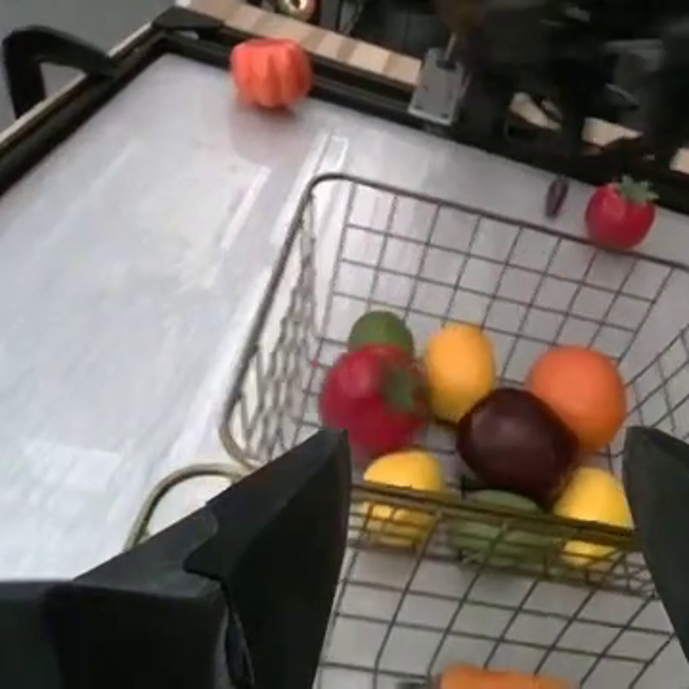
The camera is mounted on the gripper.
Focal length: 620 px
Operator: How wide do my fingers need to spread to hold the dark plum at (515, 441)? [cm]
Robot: Around 7.4 cm.
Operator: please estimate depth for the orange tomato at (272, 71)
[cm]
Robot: Around 62.1 cm.
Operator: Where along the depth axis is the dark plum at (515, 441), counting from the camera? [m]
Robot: Around 0.380 m.
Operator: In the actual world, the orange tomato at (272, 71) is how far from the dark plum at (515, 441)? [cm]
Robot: Around 46.4 cm.
